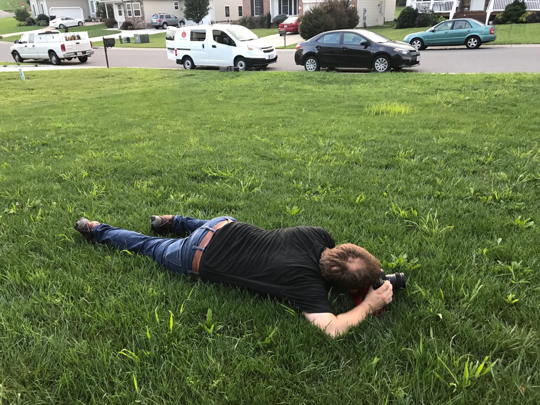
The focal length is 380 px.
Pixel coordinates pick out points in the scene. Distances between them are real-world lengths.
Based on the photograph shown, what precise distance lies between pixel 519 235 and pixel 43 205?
4.40 metres

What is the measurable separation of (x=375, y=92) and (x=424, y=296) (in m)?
7.88

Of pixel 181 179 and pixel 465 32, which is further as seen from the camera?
pixel 465 32

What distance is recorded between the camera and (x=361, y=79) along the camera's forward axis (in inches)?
446

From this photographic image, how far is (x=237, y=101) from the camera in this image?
30.8 ft

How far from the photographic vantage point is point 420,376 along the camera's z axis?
6.20 feet

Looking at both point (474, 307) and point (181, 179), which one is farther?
point (181, 179)

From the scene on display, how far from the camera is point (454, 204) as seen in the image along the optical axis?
11.9 feet

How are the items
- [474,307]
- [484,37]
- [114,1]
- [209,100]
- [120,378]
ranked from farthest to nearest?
[114,1], [484,37], [209,100], [474,307], [120,378]

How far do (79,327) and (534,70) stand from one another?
14.2m

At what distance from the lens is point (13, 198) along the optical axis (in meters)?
4.07

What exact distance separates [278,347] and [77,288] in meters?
1.47

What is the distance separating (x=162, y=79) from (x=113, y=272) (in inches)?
494

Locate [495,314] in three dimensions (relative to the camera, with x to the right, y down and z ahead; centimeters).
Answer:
(135, 67, 228)

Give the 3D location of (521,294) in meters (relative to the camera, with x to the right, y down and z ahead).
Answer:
(1.58, 0.58, 2.39)

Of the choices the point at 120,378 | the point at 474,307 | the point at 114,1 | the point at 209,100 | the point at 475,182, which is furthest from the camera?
the point at 114,1

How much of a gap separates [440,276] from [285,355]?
4.17ft

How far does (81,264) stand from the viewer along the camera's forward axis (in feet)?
9.35

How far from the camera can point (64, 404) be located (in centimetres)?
182

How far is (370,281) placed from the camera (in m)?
2.31

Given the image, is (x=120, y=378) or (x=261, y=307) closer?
(x=120, y=378)

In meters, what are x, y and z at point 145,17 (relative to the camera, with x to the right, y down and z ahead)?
(-15.89, -23.66, 48.70)

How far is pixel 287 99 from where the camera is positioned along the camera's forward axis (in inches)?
366
